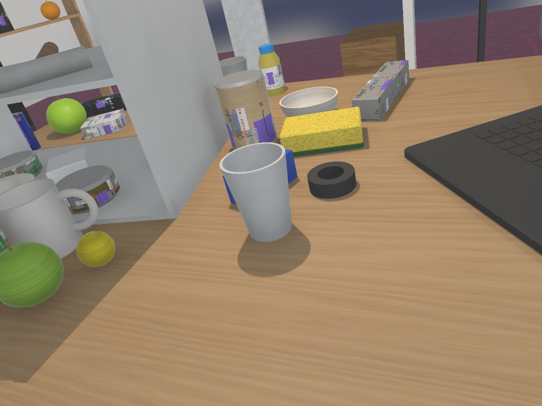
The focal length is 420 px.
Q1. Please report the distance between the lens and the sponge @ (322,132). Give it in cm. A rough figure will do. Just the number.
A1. 57

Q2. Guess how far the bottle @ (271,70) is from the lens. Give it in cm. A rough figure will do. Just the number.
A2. 84

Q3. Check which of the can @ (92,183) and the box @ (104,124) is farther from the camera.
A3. box

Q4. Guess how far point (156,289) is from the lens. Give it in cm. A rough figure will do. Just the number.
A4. 41

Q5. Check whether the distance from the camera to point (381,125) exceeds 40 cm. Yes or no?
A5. Yes.

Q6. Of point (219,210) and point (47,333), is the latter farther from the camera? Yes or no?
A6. No.

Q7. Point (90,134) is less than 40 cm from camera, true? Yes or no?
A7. No.

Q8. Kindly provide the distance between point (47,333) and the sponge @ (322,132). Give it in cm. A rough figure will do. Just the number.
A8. 40

